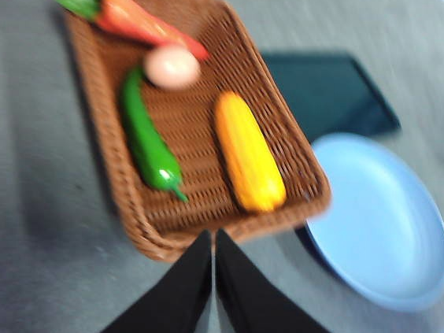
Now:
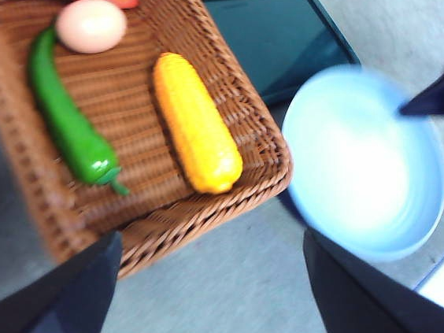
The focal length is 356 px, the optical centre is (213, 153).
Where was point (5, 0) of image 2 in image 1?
[106, 42]
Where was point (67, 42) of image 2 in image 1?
[150, 78]
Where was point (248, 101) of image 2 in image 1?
[293, 135]
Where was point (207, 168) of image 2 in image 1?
[254, 187]
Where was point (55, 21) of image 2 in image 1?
[142, 61]
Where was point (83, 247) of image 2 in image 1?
[151, 231]
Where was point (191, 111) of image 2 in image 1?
[244, 139]
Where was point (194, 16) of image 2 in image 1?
[252, 64]
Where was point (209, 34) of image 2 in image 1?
[264, 79]
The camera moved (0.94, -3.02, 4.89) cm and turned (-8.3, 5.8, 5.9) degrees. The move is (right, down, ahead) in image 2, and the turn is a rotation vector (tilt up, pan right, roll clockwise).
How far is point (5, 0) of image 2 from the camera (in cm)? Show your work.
Same point in image 1: (106, 42)
Lens distortion: small
Corrected for the turn = (106, 42) rotated by (8.3, -5.8, -5.9) degrees = (43, -8)
Parallax in x = 43 - 5 = 38 px
Pixels from centre = 43 - 213 = -170 px
Depth = (focal length * move right - pixels from centre * move ahead) / parallax = (356 * 0.94 - (-170) * 4.89) / 38 = (334.64 - (-831.3)) / 38 = 1165.94 / 38 = 30.7 cm
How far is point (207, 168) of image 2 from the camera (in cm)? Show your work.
Same point in image 1: (254, 187)
Lens distortion: small
Corrected for the turn = (254, 187) rotated by (8.3, -5.8, -5.9) degrees = (218, 133)
Parallax in y = 133 - 168 = -35 px
Pixels from centre = 133 - 153 = -20 px
Depth = (focal length * move down - pixels from centre * move ahead) / parallax = (356 * (-3.02) - (-20) * 4.89) / (-35) = (-1075.12 - (-97.8)) / (-35) = -977.32 / (-35) = 27.9 cm
